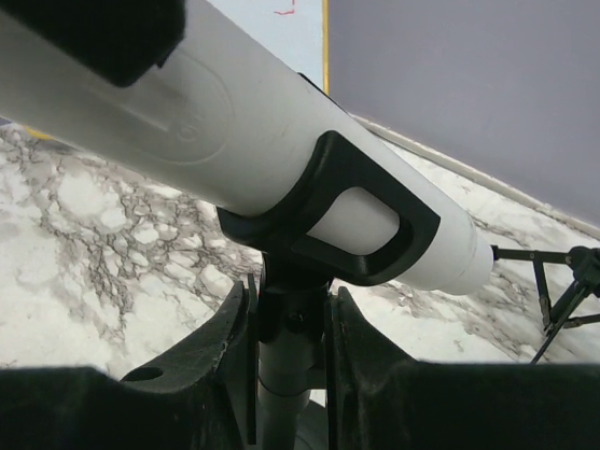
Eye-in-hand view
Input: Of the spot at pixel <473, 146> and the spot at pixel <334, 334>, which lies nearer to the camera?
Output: spot at pixel <334, 334>
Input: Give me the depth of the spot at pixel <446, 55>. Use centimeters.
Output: 53.0
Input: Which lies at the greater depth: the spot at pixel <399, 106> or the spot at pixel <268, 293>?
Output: spot at pixel <399, 106>
